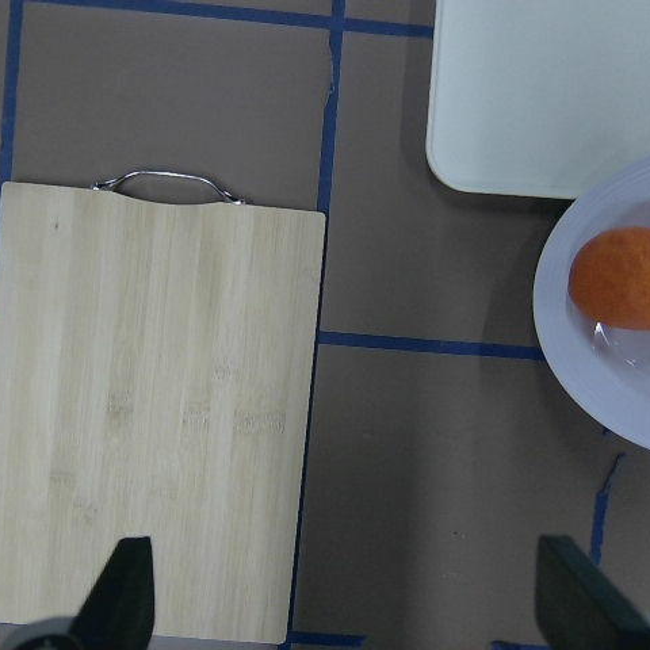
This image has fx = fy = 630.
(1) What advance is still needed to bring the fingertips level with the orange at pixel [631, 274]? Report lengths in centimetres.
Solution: roughly 26.4 centimetres
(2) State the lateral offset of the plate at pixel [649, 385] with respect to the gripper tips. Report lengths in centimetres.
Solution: right by 26.2 centimetres
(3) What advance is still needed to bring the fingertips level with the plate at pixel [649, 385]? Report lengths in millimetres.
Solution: roughly 326 millimetres
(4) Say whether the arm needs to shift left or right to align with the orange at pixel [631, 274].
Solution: right
